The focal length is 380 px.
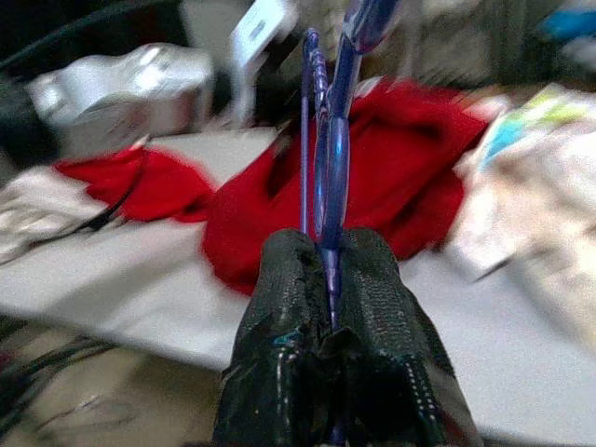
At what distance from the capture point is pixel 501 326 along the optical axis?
9.94 inches

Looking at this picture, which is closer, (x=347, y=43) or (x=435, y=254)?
(x=347, y=43)

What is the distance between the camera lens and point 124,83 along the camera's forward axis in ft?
0.863

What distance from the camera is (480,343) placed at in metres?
0.244

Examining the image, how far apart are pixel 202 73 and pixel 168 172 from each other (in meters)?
0.274

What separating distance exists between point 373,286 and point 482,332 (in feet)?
0.732

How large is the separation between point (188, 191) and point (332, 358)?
1.619 ft

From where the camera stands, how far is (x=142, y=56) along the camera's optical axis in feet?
0.902

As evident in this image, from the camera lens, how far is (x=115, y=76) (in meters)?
0.263

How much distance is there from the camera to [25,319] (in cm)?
38.4

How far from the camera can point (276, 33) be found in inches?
10.25

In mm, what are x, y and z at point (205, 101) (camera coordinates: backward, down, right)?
(-289, -92, -69)

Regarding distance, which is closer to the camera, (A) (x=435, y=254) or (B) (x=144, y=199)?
(A) (x=435, y=254)

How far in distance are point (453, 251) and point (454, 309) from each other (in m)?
0.061

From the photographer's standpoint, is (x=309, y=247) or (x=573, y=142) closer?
(x=309, y=247)

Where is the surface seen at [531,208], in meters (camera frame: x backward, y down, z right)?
(-0.316, -0.011, 0.198)

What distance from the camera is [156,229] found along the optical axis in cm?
50.4
